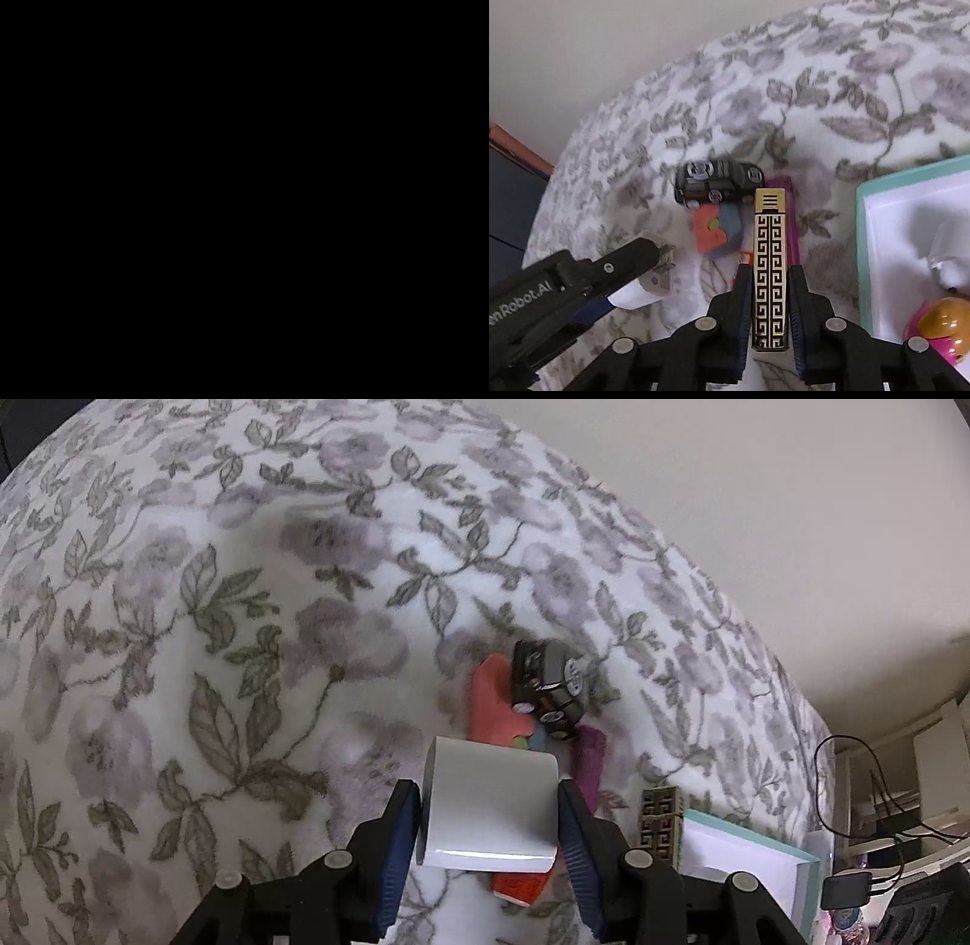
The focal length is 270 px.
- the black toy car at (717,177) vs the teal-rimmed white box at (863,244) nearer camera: The teal-rimmed white box
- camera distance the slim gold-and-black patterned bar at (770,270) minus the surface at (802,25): -187 mm
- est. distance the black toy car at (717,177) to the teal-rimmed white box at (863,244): 112 mm
